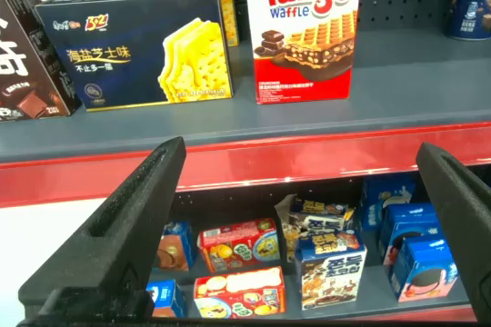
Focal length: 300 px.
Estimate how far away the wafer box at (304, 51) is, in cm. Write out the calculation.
True size ≈ 9.3 cm
Endpoints: (254, 51), (354, 51)
Size in the image = 354 - 254 = 100 px
Depth = focal length · true size / size in the image = 300 · 9.3 / 100 = 27.9 cm
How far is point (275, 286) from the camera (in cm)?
50.1
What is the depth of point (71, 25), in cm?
26.5
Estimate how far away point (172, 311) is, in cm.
48.7
